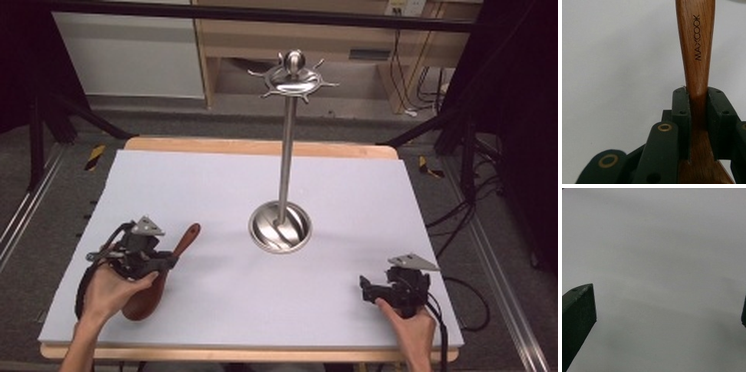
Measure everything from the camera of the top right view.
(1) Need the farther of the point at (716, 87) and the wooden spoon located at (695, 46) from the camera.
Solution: point at (716, 87)
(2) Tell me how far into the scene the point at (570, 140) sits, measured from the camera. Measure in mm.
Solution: 174
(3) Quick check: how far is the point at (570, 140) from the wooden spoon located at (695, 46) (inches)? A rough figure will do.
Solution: 6
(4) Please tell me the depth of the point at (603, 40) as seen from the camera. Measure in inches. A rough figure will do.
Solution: 8
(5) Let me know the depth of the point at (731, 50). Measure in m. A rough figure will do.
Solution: 0.18
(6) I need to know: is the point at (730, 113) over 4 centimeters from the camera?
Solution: Yes
